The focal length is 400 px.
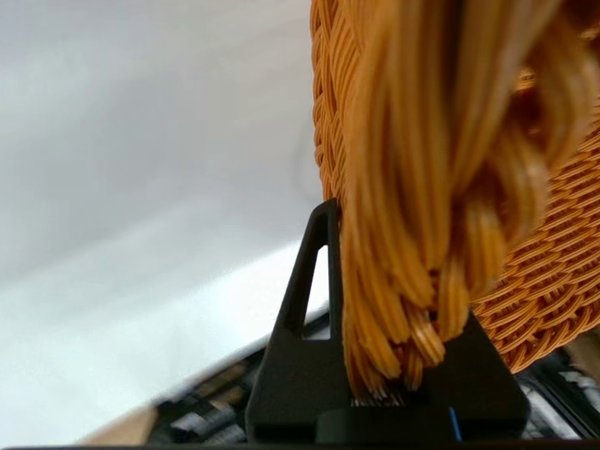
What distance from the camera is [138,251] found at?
0.242m

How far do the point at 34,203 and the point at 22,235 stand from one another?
0.066 ft

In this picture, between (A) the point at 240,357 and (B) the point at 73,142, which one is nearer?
(B) the point at 73,142

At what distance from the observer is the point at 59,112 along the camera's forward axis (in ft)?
0.597

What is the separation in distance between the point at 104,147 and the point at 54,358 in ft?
0.503

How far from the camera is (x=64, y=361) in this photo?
0.892 ft

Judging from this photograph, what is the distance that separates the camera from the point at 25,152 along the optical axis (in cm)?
18.6

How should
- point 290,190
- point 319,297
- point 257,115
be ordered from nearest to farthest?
point 257,115 → point 290,190 → point 319,297

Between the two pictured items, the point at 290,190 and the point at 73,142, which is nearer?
the point at 73,142

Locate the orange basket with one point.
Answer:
(446, 188)

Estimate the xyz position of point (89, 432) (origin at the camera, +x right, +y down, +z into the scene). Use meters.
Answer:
(-0.166, 0.165, 0.331)

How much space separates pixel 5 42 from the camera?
160 mm

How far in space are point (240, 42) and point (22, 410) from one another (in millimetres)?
279

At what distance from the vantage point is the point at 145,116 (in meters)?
0.197

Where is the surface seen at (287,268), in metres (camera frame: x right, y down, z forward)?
(-0.008, 0.033, 0.305)

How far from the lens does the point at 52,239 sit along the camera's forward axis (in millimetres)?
216

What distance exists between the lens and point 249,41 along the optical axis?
0.194 meters

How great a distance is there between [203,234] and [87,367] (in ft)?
0.421
